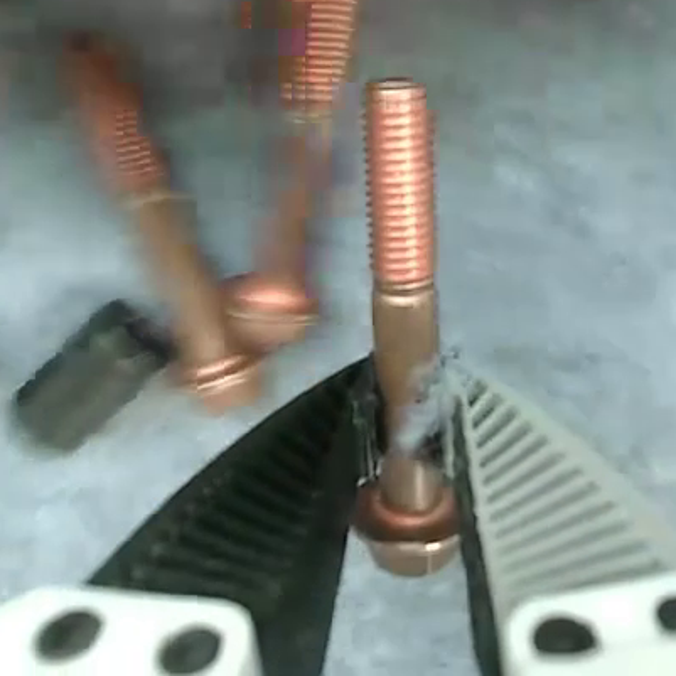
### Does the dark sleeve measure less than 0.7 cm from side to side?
No.

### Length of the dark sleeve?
3.5 cm.

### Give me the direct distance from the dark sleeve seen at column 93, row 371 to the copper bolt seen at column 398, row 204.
8.0 cm.

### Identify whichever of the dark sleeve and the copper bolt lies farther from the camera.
The dark sleeve.

